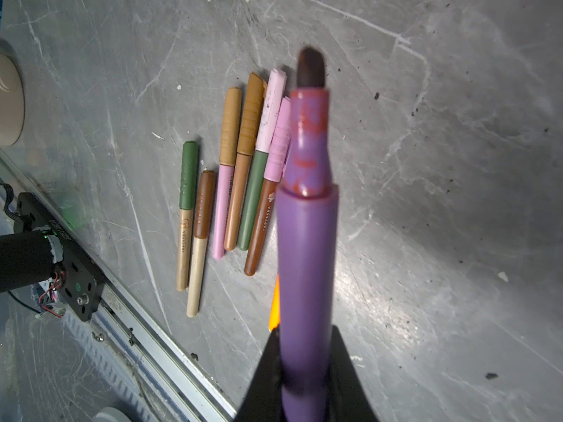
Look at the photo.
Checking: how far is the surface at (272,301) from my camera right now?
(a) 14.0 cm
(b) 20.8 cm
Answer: (b) 20.8 cm
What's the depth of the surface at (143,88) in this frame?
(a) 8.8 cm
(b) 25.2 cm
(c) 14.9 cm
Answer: (b) 25.2 cm
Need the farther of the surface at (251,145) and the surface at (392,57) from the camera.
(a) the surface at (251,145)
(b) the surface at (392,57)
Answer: (a) the surface at (251,145)
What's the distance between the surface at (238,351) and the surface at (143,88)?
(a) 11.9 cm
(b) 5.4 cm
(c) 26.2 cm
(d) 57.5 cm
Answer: (c) 26.2 cm
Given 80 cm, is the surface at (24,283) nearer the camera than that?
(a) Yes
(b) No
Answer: (a) Yes
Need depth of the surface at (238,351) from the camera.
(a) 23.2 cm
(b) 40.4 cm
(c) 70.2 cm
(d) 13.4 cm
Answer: (a) 23.2 cm
